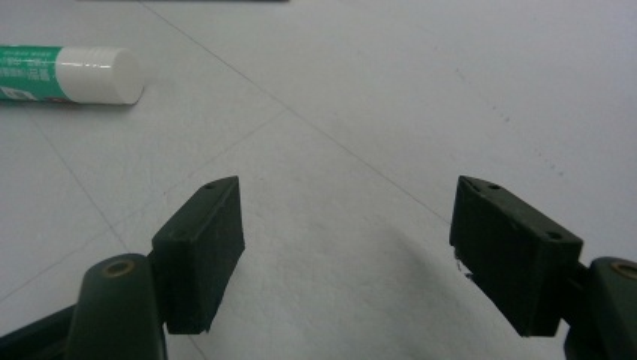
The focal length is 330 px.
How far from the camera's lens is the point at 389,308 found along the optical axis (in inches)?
4.22

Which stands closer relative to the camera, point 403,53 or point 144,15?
point 403,53

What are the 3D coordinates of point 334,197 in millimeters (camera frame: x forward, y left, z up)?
(132, -7, -7)

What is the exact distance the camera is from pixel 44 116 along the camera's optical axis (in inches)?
6.14

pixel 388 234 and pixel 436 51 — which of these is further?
pixel 436 51

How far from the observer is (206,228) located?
6.9 centimetres

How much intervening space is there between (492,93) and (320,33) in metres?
0.104

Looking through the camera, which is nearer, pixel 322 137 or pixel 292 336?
pixel 292 336

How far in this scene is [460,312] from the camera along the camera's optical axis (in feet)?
0.351

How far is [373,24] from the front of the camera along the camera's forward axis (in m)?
0.204

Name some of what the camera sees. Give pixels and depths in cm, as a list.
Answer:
- green-and-white glue stick (63, 72): 14.1 cm

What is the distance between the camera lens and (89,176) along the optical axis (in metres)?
0.136

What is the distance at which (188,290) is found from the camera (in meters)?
0.065

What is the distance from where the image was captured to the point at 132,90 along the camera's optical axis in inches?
6.17

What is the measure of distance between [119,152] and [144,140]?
0.012 meters

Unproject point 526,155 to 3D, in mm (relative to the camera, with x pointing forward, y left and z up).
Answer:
(146, -95, 12)

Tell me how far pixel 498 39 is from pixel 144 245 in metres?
0.221

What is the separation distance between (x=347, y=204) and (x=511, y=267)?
0.066 meters
